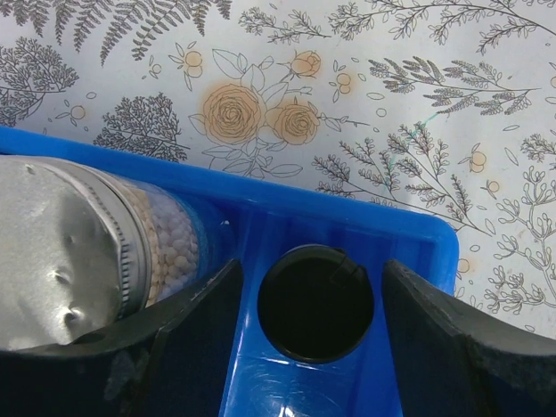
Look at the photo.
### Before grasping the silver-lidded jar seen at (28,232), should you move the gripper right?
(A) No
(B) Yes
A

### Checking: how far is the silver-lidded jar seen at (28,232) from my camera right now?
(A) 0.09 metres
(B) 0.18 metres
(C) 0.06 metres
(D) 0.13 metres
A

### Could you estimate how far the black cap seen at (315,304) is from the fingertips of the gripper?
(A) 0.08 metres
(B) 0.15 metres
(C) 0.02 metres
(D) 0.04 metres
C

